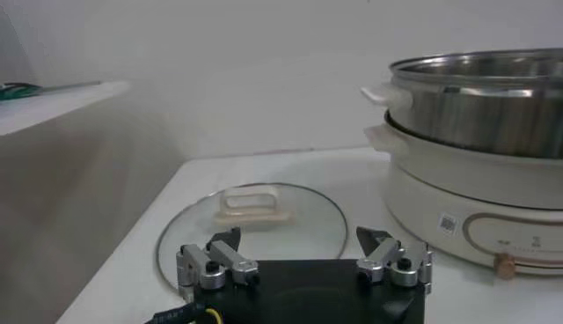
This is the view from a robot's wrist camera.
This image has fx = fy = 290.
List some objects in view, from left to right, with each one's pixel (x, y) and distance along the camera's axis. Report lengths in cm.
- green object: [8, 92]; 47.3 cm
- white shelf: [16, 115]; 32.9 cm
- glass pot lid: [276, 221]; 45.9 cm
- white electric cooker: [505, 214]; 29.9 cm
- stainless steel steamer pot: [508, 102]; 25.8 cm

